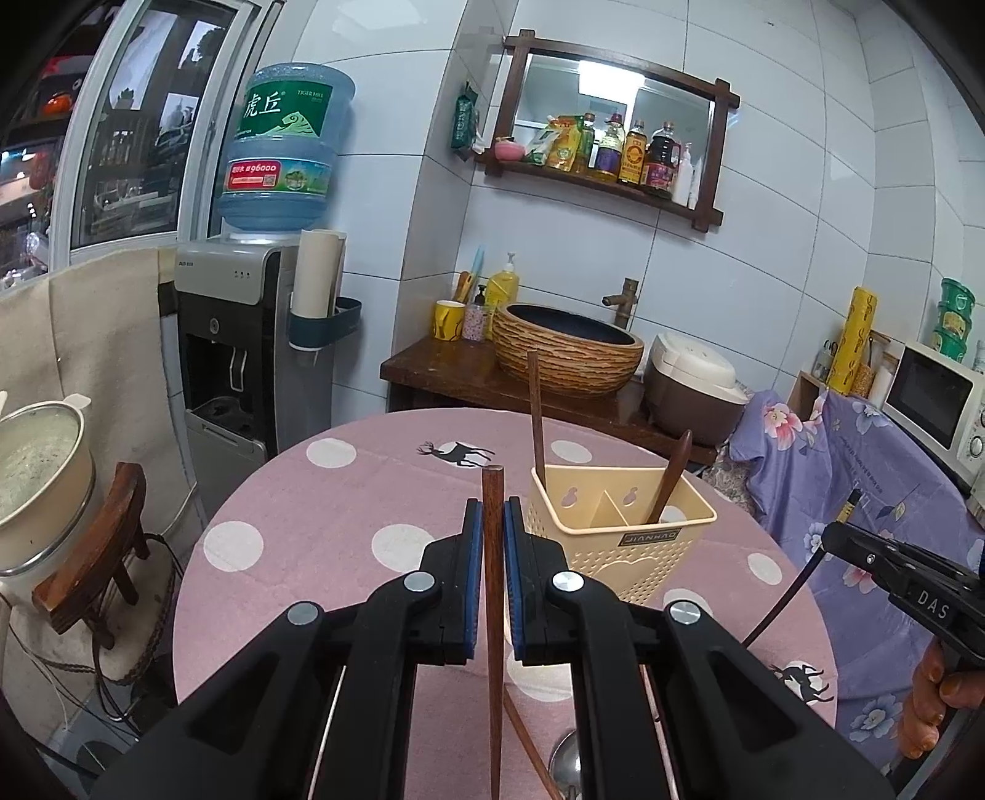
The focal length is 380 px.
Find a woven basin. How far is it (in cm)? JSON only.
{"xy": [586, 357], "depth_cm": 76.2}
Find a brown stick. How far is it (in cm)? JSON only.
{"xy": [490, 473], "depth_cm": 11.3}
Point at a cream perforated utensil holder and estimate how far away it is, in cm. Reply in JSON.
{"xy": [593, 509], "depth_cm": 29.7}
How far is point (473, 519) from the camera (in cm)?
11.2
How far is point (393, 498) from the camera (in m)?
0.431
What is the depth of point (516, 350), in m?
0.821
